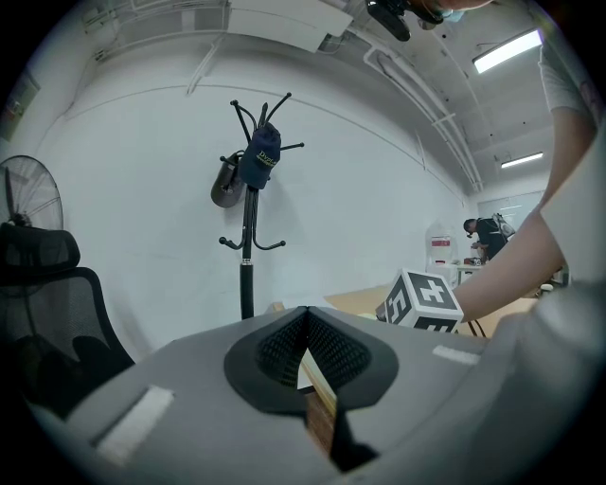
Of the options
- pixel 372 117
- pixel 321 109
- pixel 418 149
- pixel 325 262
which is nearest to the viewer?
pixel 325 262

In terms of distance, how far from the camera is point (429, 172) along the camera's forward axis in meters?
1.510

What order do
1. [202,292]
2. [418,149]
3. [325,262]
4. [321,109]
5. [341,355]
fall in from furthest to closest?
[418,149] → [321,109] → [325,262] → [202,292] → [341,355]

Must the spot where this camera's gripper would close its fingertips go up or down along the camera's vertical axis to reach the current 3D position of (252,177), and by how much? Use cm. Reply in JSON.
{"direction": "up", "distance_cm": 27.2}

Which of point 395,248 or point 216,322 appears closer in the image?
point 216,322

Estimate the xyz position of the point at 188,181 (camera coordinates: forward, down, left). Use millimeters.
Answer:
(555, -283, 568)

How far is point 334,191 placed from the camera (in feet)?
2.830

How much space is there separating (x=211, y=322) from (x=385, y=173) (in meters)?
1.598

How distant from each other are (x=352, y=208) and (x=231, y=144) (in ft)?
2.704

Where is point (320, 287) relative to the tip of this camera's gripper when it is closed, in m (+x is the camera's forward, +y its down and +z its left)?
(0.673, 0.221, -0.079)

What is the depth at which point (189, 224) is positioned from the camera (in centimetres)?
55.6

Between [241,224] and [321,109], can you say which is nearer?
[241,224]

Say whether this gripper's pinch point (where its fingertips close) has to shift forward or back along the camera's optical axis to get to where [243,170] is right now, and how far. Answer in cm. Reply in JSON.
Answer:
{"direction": "forward", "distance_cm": 34.1}

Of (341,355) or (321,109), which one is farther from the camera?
(321,109)

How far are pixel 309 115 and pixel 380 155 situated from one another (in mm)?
703

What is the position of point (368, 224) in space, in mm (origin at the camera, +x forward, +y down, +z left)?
(953, -108, -449)

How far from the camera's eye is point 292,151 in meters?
0.774

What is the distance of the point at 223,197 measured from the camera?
1.914 ft

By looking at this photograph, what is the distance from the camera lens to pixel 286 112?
2.545ft

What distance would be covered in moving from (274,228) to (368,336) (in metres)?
0.683

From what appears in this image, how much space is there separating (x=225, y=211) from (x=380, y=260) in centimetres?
103.8

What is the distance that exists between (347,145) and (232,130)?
31.61 inches

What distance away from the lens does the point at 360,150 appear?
3.253ft

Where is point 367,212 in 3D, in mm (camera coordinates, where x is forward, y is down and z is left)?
(958, -190, -446)

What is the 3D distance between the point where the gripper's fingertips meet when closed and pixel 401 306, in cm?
10.0

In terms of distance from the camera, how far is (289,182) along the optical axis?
75.6 centimetres

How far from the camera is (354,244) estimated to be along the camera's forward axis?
89.3cm
